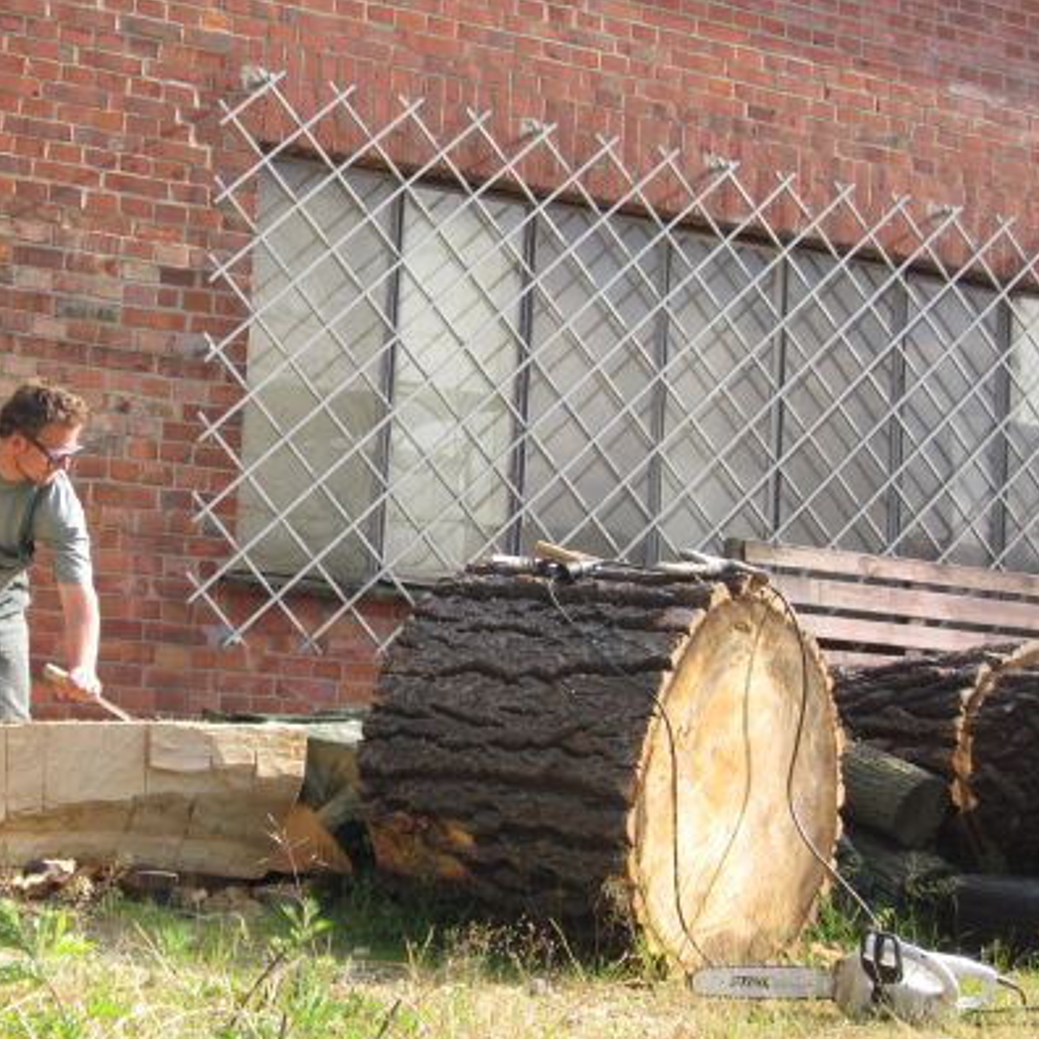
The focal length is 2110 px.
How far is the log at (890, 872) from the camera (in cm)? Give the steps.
Endpoints: (840, 841), (954, 875)
True size ~ 35.5 cm
Size in the image = sqrt((954 - 840)**2 + (875 - 841)**2) = 119 px
Depth = focal length * true size / size in the image = 2110 * 35.5 / 119 = 629.5 cm
